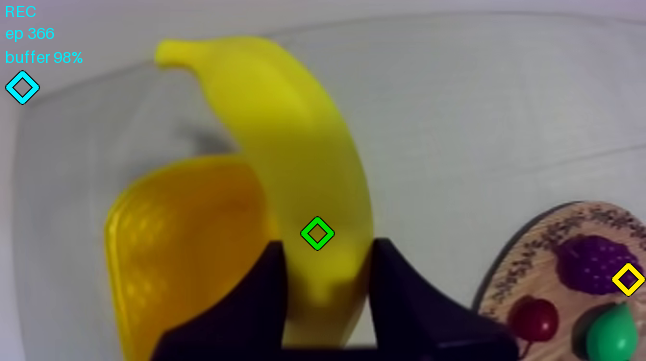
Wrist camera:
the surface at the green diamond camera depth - 12.1 centimetres
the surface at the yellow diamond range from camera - 31.2 centimetres
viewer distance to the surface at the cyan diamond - 42.2 centimetres
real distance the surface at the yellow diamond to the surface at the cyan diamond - 86.7 centimetres
